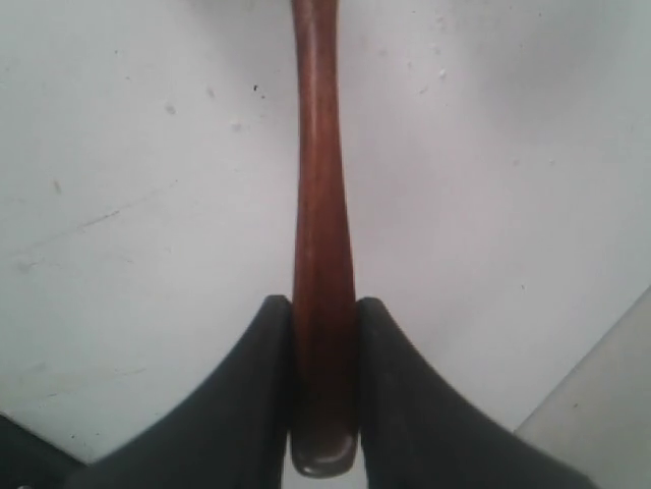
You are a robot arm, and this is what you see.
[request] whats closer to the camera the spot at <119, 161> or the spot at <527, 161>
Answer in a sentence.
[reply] Weighing the spot at <119, 161> against the spot at <527, 161> for camera distance, the nearer is the spot at <119, 161>.
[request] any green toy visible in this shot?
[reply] No, none visible.
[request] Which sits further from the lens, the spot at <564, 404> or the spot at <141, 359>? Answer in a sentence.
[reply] Of the spot at <141, 359> and the spot at <564, 404>, the one sitting further away is the spot at <564, 404>.
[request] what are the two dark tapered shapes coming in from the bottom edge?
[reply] They look like the gripper's two fingers.
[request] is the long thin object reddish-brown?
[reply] Yes, it's a dark reddish-brown.
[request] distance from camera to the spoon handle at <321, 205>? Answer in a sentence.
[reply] Seen from the camera, the spoon handle at <321, 205> lies at a depth of 10.7 centimeters.
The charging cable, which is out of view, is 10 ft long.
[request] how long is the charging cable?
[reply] The charging cable is 10 ft long.
